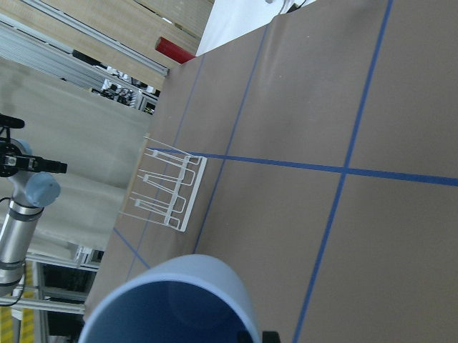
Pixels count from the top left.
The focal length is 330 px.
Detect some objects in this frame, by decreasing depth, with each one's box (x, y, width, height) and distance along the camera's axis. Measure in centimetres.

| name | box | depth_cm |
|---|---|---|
| red cylinder | [155, 36, 40, 28] | 142.1 |
| white wire dish rack | [120, 137, 87, 95] | 112.2 |

